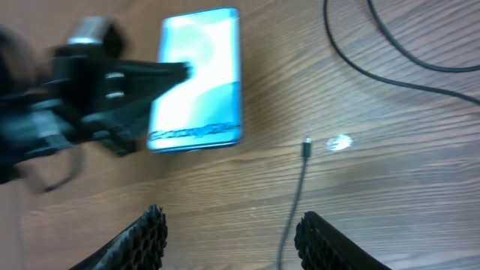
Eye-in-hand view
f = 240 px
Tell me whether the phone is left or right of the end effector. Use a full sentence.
To grasp the phone, the jaws have to slide left.
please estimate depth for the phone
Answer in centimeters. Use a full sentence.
In this image, the depth of the phone is roughly 21 cm.
